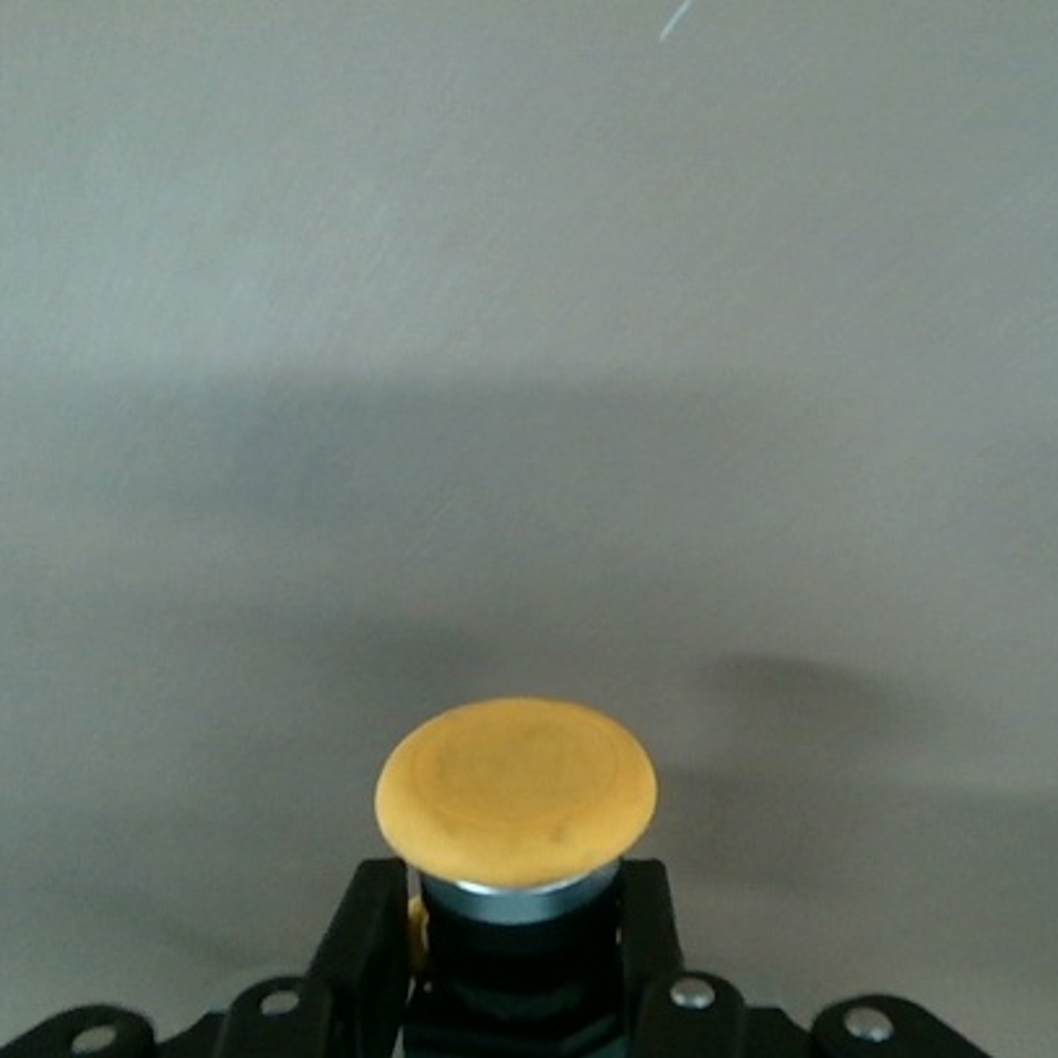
gripper aperture needed for the button?
1.6 inches
